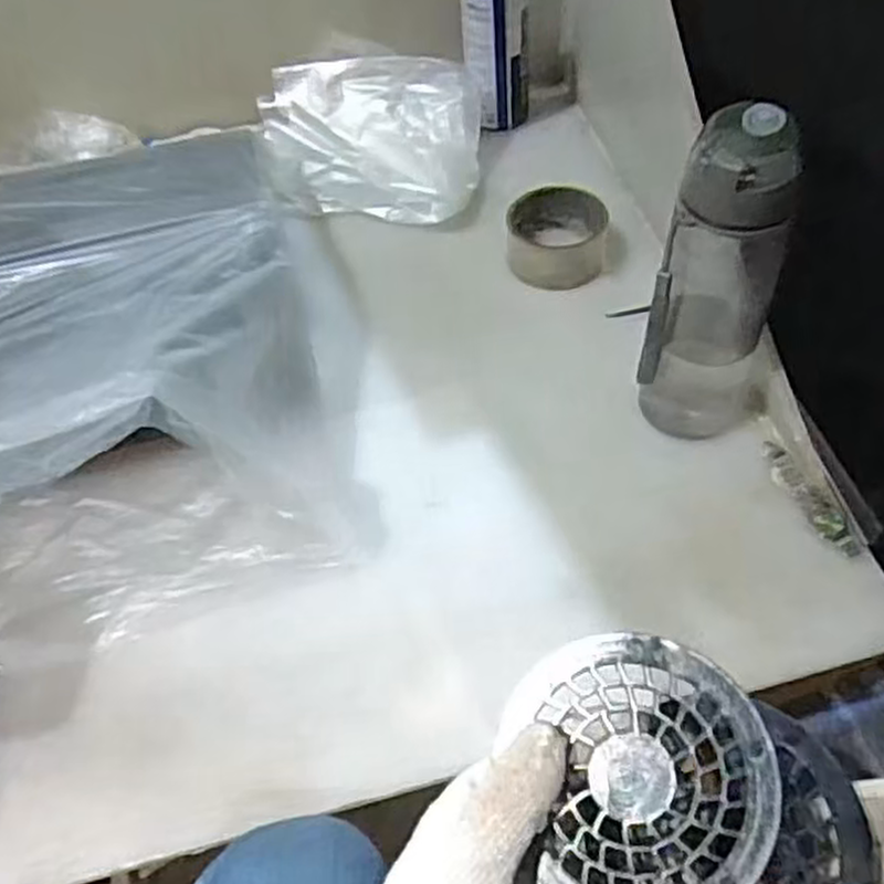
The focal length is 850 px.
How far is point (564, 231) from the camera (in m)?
0.713
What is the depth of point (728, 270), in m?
0.524
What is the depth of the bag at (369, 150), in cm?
83.2
